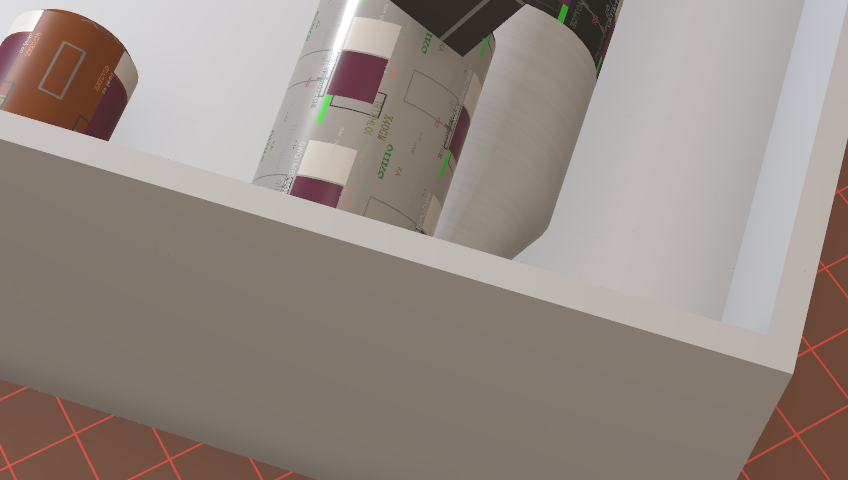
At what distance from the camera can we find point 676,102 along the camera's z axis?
31.30 inches

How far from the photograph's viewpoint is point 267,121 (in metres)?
0.784

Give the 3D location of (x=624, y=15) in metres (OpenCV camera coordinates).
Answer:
(0.102, -0.114, 0.821)

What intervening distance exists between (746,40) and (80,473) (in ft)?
1.279

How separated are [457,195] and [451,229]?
1.4 centimetres

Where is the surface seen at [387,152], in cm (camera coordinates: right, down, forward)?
(-1.4, -3.3, 60.5)

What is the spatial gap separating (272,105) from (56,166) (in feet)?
0.895

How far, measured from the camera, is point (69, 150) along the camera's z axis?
517mm

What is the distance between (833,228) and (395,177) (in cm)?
26.1

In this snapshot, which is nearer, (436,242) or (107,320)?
(436,242)

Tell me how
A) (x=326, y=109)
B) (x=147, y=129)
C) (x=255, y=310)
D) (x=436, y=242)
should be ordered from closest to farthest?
(x=436, y=242) → (x=255, y=310) → (x=326, y=109) → (x=147, y=129)

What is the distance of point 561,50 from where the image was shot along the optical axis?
0.712 m

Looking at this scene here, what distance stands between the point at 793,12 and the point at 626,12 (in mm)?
86

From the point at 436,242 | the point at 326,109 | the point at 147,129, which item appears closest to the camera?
the point at 436,242

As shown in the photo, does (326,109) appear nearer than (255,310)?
No

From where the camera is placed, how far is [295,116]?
2.025 feet

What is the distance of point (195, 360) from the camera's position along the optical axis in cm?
62.5

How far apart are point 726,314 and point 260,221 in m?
0.278

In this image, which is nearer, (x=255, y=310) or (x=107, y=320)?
(x=255, y=310)

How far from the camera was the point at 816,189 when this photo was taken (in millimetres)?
517

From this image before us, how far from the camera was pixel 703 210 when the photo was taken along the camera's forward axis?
76.5 cm

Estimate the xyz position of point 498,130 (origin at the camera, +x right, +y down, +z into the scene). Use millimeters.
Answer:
(32, -46, 682)

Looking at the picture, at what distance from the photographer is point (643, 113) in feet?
2.596
